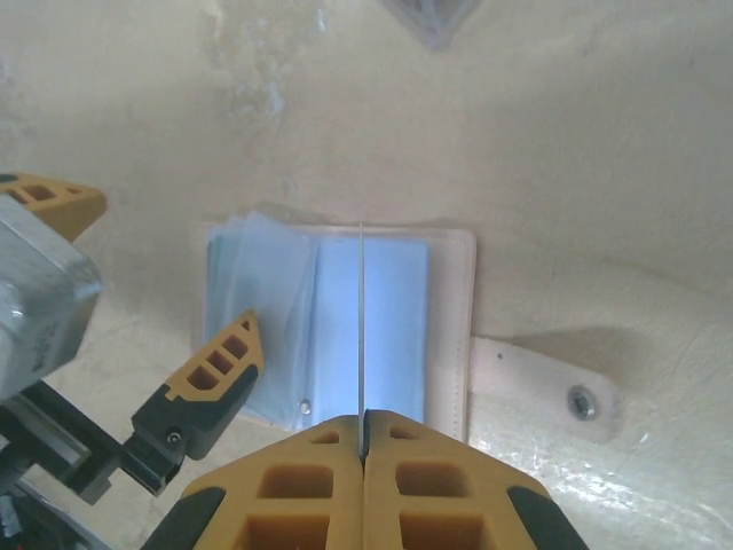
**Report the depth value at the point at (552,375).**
Around 16.3 cm

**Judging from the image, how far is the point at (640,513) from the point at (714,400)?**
Around 4.6 cm

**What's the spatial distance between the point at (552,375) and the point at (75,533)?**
Around 38.7 cm

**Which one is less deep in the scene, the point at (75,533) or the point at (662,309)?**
The point at (662,309)

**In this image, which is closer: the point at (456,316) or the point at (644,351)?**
The point at (644,351)

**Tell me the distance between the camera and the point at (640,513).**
Around 15.0 cm

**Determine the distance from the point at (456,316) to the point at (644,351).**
Around 6.5 cm

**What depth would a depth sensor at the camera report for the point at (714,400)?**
Around 13.9 cm

